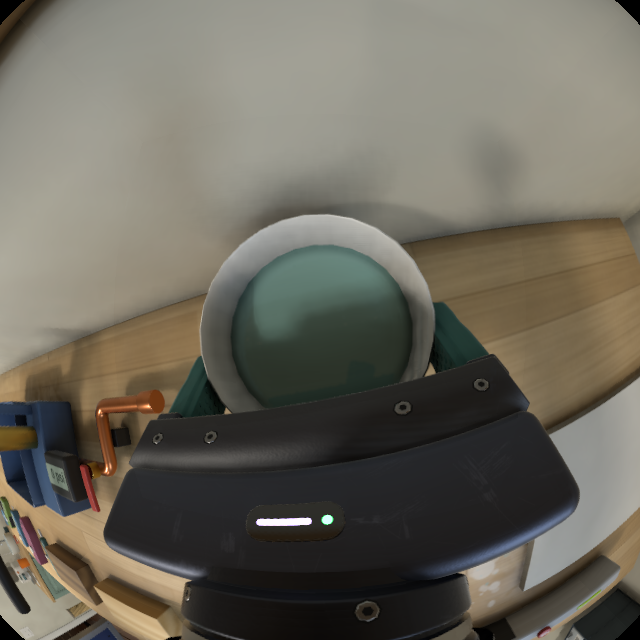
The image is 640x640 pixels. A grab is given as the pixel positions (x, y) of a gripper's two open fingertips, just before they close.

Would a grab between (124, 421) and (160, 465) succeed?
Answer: No

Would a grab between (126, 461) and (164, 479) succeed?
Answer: No

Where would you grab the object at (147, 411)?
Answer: [[113, 384], [146, 429]]

